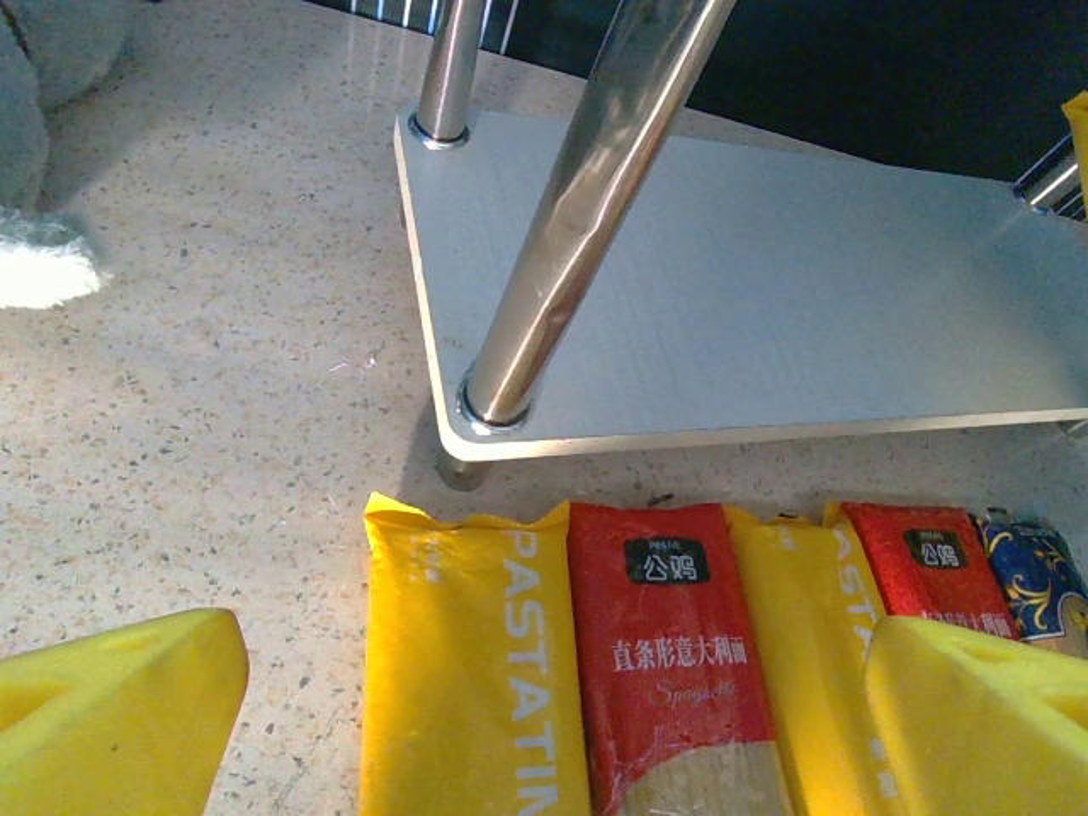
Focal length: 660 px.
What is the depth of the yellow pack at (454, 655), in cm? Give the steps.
Physical span ≈ 8.1 cm
Edge pixels: (366, 655), (575, 655)
Apparent span = 575 - 366 = 209 px
Distance from the camera = focal length * physical span / apparent span = 660 * 8.1 / 209 = 25.6 cm
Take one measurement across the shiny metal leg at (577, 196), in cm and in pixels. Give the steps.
Physical span ≈ 2.0 cm
Edge pixels: (550, 182), (623, 219)
Apparent span = sqrt((623 - 550)^2 + (219 - 182)^2) = 82 px
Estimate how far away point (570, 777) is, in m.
0.240
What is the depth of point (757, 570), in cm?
30.7
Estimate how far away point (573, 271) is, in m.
0.180
